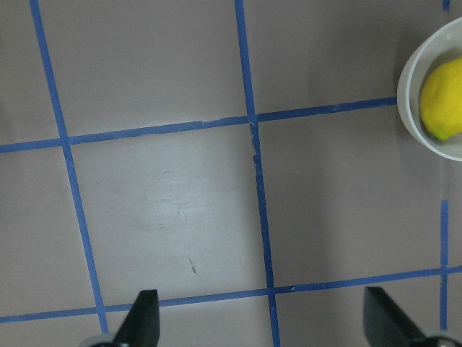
how much further does the gripper need to advance to be level with the lemon at (442, 90)
Roughly is fine.
22cm in the pointing direction.
Tell me the sideways distance I'd have to cover to line up with the lemon at (442, 90). Roughly is fine.
22cm right to line up with the lemon at (442, 90).
Tell me the up/down offset of the lemon at (442, 90) relative to the end effector's line of sight in the wrist image. Roughly is fine.
13cm up in the tool frame.
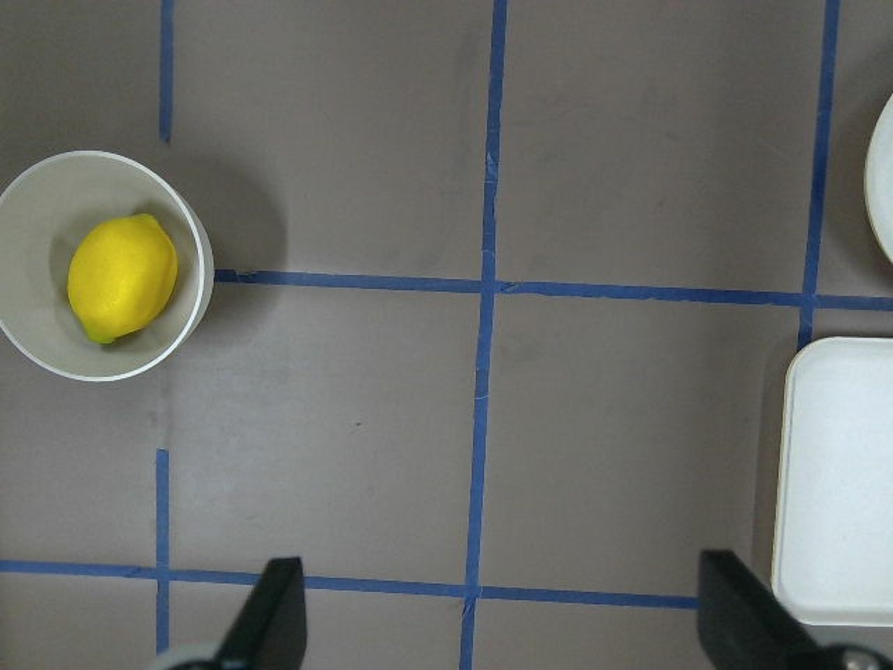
how much further does the gripper need to advance to be level with the lemon at (122, 272)
Roughly is fine.
28cm in the pointing direction.
Tell me the sideways distance I'd have to cover to line up with the lemon at (122, 272). Roughly is fine.
23cm left to line up with the lemon at (122, 272).
Tell me the up/down offset of the lemon at (122, 272) relative to the end effector's line of sight in the wrist image. Roughly is fine.
7cm up in the tool frame.
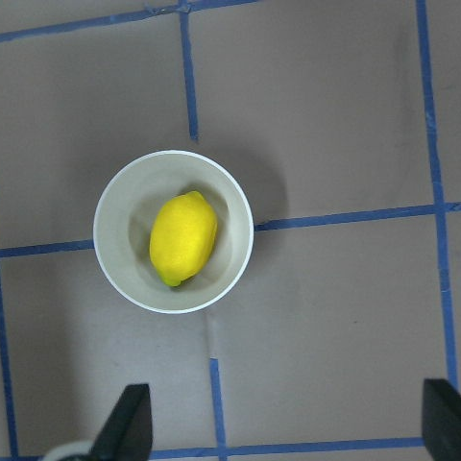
how much further does the gripper need to advance to be level with the lemon at (183, 232)
Roughly is fine.
27cm in the pointing direction.
Tell me the sideways distance I'd have to cover to line up with the lemon at (183, 232). Roughly is fine.
8cm left to line up with the lemon at (183, 232).
Tell me the up/down offset of the lemon at (183, 232) relative to the end effector's line of sight in the wrist image. Roughly is fine.
3cm up in the tool frame.
